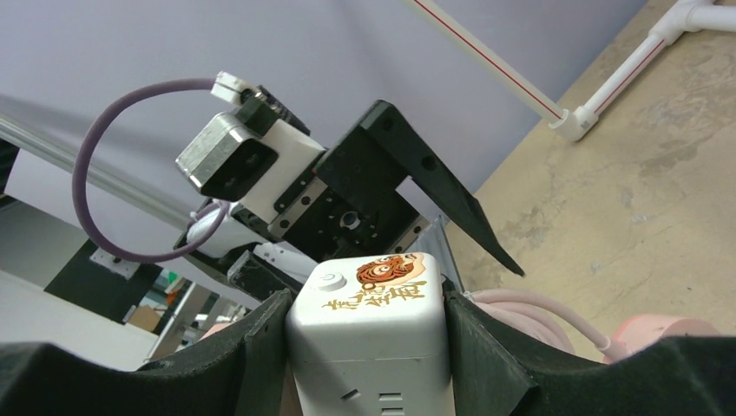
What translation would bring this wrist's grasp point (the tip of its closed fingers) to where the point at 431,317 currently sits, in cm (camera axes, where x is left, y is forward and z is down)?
(-2.0, -2.8, 0.7)

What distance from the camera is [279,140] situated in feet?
0.73

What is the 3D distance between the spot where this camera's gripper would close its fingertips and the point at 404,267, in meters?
0.01

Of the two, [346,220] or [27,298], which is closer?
[346,220]

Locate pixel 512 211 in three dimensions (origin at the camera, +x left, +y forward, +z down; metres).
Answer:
(-0.223, 0.611, -0.002)

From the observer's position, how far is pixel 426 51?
0.65 metres

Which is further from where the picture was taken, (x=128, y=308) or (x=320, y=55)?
(x=128, y=308)

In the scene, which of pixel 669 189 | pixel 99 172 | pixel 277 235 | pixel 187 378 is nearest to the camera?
pixel 187 378

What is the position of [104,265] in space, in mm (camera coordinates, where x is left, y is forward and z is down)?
(819, 1128, 159)

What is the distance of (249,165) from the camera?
0.21 m

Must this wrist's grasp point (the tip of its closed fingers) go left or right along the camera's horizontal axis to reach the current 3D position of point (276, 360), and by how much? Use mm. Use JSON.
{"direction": "left", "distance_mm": 28}

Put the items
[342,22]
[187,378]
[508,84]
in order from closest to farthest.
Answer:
[187,378]
[508,84]
[342,22]

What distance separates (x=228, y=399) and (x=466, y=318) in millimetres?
61

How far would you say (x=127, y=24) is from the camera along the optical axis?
2.087 feet

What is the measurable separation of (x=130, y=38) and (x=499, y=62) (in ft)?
2.03

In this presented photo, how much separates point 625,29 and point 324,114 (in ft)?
1.72

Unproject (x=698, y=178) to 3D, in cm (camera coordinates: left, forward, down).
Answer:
(-32.5, 37.3, -3.5)

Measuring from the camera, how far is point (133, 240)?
0.86 m

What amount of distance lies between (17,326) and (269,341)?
362.7 centimetres

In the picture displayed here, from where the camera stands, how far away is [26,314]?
8.792ft

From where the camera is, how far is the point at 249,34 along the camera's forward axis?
64.3cm

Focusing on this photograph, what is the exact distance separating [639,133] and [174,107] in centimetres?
74.6

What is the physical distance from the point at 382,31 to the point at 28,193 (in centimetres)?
96.7

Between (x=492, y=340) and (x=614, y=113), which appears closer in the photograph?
(x=492, y=340)

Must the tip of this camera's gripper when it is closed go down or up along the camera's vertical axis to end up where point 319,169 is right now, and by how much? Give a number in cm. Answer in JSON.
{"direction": "up", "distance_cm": 5.2}

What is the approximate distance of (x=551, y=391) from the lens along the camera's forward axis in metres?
0.06

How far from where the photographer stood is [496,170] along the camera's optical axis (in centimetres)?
71.8
